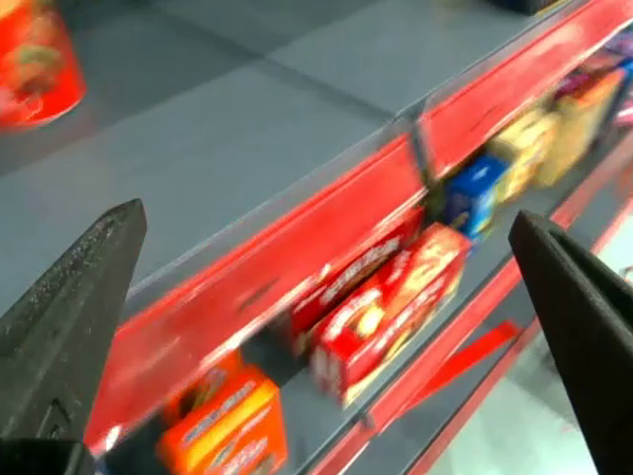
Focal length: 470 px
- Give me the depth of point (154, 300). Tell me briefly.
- From the viewpoint of this photo, point (154, 300) is 20.5 cm away.
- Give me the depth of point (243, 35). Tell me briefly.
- From the viewpoint of this photo, point (243, 35) is 37.0 cm away.
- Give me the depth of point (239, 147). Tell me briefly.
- From the viewpoint of this photo, point (239, 147) is 27.5 cm away.
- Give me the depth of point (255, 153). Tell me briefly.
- From the viewpoint of this photo, point (255, 153) is 27.1 cm away.
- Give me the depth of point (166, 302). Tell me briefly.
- From the viewpoint of this photo, point (166, 302) is 20.6 cm away.
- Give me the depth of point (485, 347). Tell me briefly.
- From the viewpoint of this photo, point (485, 347) is 105.0 cm away.
